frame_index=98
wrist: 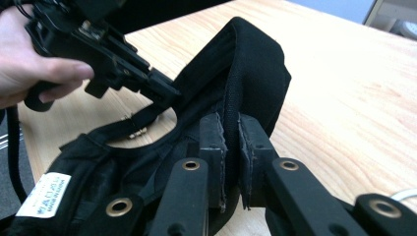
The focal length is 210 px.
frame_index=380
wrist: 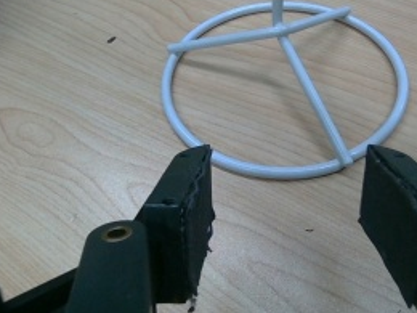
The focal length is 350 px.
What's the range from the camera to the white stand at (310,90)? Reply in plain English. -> 16.3 centimeters or so.
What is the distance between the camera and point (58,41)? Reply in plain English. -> The depth is 24.2 centimeters.
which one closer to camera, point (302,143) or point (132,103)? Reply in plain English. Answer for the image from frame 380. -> Point (302,143), I think.
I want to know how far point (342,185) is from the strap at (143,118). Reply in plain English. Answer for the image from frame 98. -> ~22.1 centimeters
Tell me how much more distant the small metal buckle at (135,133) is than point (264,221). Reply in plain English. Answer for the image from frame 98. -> 6.9 centimeters.
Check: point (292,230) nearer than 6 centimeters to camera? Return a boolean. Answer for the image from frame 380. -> False
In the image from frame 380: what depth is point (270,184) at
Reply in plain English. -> 15.8 centimeters.
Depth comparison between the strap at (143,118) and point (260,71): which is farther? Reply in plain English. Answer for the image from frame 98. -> The farther one is the strap at (143,118).
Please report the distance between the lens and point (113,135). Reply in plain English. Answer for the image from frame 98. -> That's 24.1 centimeters.
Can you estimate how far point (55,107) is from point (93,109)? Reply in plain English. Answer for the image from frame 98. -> ~5.5 centimeters
